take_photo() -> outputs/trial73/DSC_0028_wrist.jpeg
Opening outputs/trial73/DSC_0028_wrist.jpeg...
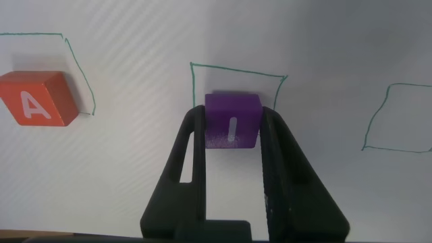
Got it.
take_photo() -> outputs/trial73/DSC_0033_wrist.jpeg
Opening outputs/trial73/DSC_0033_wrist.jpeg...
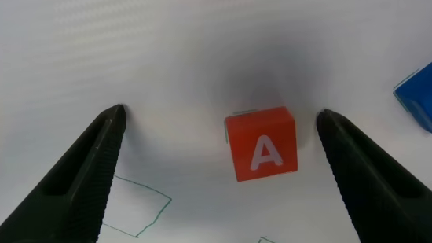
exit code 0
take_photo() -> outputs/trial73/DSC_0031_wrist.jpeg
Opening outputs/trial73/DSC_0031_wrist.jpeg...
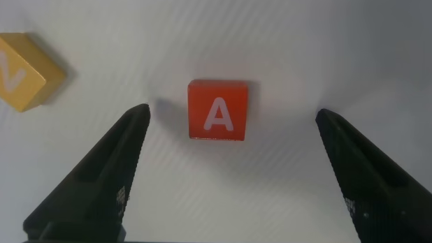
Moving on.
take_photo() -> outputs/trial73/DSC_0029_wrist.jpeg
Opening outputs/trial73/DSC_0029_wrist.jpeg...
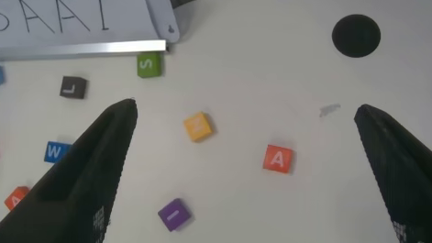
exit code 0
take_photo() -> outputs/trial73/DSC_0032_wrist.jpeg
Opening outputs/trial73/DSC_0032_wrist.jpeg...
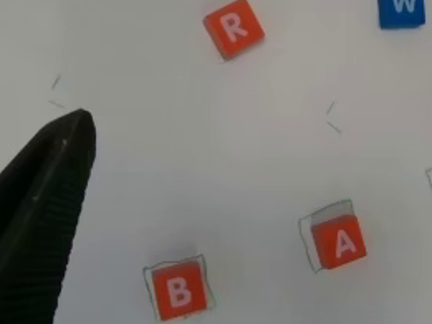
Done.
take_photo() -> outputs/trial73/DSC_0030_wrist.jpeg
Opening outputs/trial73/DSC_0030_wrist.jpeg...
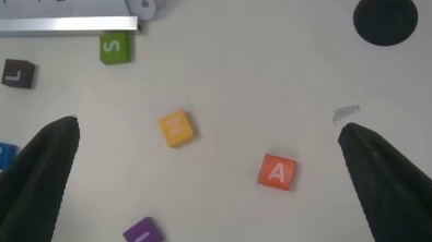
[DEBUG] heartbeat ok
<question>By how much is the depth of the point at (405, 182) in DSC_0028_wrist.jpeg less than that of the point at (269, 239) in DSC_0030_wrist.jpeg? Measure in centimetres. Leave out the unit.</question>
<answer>18.2</answer>
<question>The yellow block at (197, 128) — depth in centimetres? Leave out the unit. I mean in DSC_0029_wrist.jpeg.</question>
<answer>38.4</answer>
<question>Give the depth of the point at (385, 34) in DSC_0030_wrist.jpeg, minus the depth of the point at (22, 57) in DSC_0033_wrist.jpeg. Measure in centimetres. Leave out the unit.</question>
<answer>27.2</answer>
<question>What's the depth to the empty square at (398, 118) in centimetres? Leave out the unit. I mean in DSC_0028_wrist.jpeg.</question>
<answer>13.3</answer>
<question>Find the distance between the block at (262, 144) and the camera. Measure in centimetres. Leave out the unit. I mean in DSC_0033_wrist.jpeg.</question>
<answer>11.1</answer>
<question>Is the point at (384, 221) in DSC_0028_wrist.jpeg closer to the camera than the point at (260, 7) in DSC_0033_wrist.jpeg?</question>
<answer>No.</answer>
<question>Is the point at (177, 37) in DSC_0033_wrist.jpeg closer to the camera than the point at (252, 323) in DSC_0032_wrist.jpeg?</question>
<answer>Yes.</answer>
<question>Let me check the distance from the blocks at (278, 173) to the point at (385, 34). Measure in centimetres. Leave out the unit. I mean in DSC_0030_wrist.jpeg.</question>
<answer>17.6</answer>
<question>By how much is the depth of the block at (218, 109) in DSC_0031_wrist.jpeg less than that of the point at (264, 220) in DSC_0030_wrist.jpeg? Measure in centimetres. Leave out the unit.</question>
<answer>23.6</answer>
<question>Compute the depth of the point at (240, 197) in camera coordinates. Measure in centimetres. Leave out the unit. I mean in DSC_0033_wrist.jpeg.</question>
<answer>14.4</answer>
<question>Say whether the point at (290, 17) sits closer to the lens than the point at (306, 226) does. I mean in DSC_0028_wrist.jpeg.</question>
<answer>No.</answer>
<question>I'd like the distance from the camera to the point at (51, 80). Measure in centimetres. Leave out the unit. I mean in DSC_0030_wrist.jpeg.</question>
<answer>39.7</answer>
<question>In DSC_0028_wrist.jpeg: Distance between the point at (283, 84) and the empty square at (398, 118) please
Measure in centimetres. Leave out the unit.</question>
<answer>7.7</answer>
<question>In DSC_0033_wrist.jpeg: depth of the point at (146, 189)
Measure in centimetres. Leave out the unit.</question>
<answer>13.7</answer>
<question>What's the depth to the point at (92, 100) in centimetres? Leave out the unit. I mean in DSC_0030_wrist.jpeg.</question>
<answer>38.9</answer>
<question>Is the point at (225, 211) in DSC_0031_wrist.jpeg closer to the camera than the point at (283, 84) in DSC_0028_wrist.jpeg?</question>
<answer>No.</answer>
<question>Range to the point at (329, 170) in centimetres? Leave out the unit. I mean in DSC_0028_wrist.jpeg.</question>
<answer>16.2</answer>
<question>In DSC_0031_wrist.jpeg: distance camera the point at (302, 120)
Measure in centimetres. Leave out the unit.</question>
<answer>13.2</answer>
